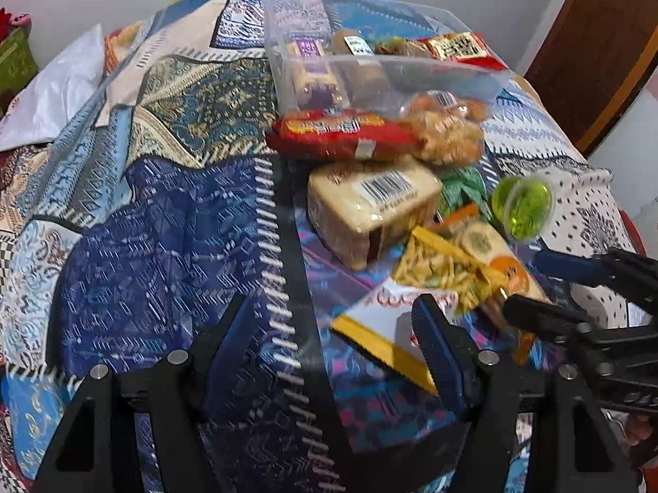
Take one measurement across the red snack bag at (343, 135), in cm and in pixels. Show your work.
Physical size ≈ 9.2 cm
Endpoints: (266, 135), (415, 135)
Size in the image = 415 - 266 = 149 px
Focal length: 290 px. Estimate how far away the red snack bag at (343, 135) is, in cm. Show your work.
Depth = focal length * physical size / size in the image = 290 * 9.2 / 149 = 17.9 cm
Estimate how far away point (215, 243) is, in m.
0.18
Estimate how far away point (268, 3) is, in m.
0.25
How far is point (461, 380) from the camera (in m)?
0.07
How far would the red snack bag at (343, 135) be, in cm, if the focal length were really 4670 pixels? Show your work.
Depth = focal length * physical size / size in the image = 4670 * 9.2 / 149 = 288.3 cm
